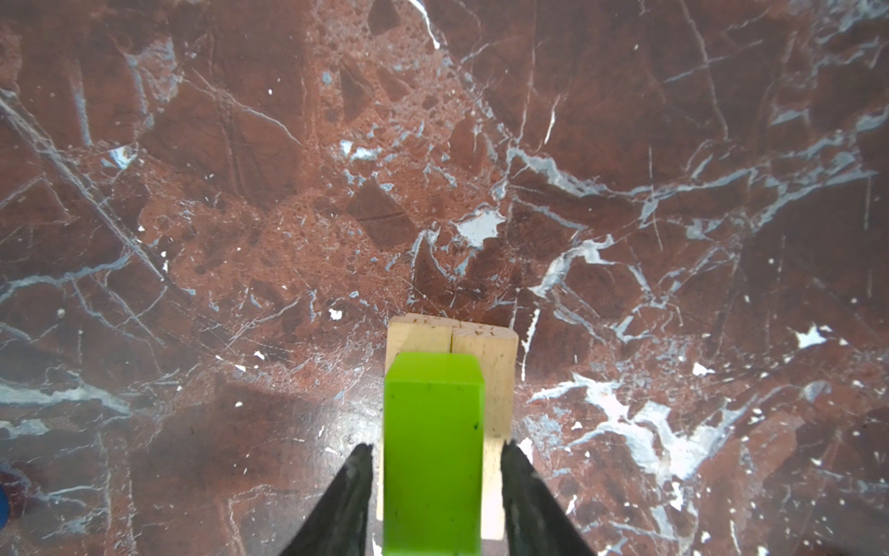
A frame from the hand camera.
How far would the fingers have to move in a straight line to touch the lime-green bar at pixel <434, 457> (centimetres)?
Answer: 0.6
